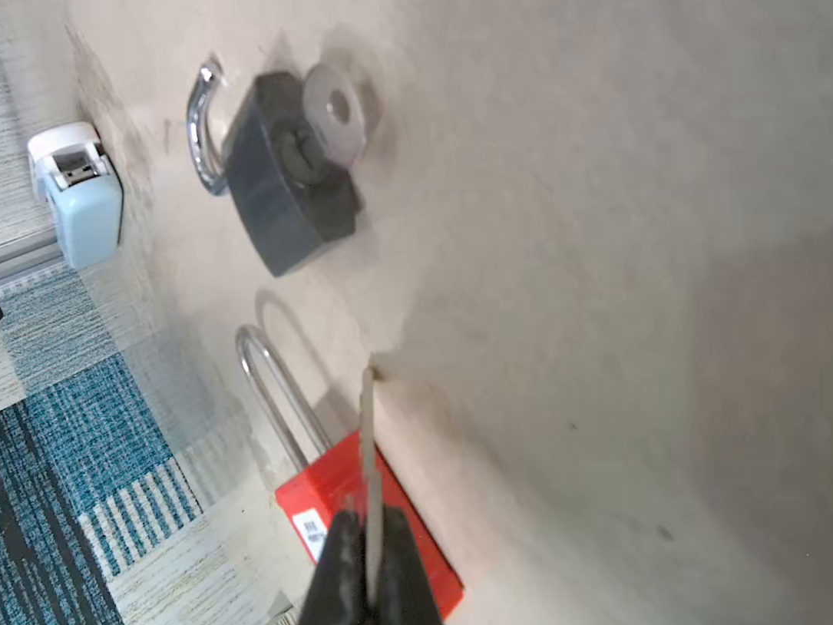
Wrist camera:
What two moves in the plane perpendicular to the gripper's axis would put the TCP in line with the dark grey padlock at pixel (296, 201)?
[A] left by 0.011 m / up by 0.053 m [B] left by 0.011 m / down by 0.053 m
[A] left by 0.011 m / up by 0.053 m
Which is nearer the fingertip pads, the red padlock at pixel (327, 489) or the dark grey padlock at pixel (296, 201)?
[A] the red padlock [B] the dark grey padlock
[A] the red padlock
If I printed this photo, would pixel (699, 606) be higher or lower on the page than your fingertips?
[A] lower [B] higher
[A] lower
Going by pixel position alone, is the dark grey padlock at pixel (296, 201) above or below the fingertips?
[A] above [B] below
[A] above
